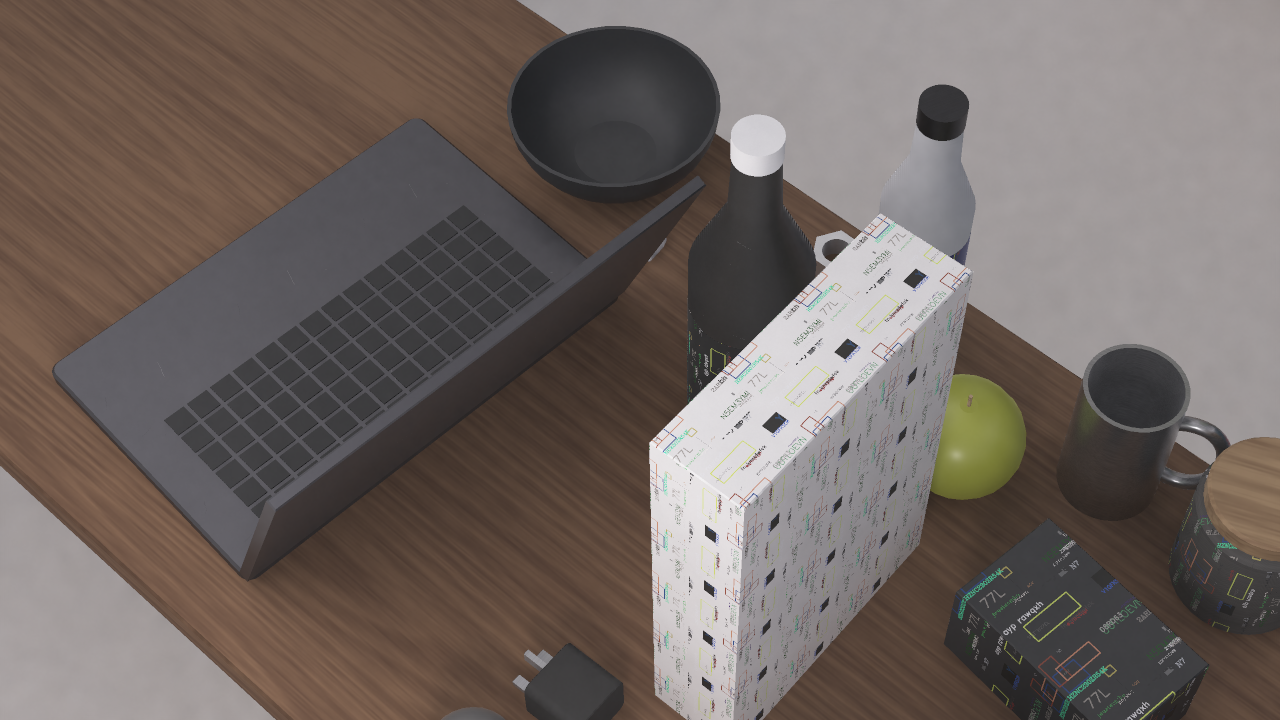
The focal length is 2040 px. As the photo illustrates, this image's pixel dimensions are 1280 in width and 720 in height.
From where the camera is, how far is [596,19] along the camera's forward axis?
2663 mm

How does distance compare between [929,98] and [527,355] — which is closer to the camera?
[929,98]

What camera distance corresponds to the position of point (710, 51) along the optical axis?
262.8 centimetres

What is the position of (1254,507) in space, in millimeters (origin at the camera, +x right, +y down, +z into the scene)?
(361, 87, 1198)

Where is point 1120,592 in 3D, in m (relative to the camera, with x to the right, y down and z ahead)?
(0.285, 0.138, 1.209)

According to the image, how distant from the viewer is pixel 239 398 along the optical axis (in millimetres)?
1365

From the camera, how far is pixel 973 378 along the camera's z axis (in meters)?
1.299

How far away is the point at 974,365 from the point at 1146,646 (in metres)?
0.266

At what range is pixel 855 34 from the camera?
264.1 centimetres

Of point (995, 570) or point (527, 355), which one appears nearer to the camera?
point (995, 570)

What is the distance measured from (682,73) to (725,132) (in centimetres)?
106.3

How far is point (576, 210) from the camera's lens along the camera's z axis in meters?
1.468

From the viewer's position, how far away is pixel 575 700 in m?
1.213

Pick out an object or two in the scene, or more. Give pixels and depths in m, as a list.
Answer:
- mug [1119,455]: 1.253 m
- bowl [613,113]: 1.513 m

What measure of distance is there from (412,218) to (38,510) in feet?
3.239

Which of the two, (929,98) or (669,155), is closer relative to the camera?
(929,98)

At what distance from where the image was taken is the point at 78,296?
143.1 cm

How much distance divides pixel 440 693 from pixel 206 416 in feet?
0.846
